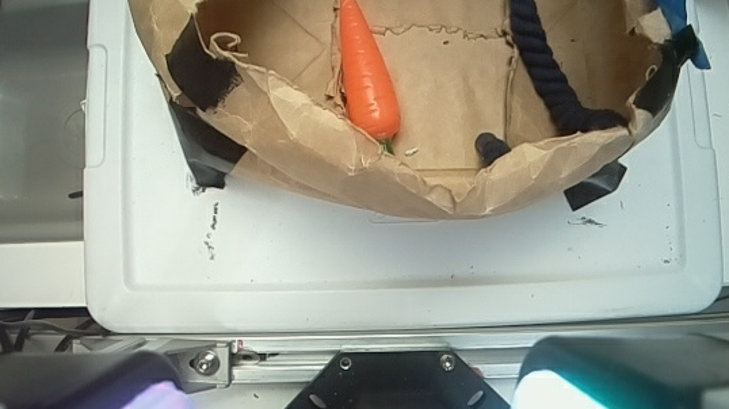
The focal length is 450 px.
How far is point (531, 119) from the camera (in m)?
0.270
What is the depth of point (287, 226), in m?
0.284
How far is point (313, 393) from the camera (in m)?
0.263
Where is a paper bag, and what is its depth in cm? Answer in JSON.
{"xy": [232, 11], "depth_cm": 29.2}
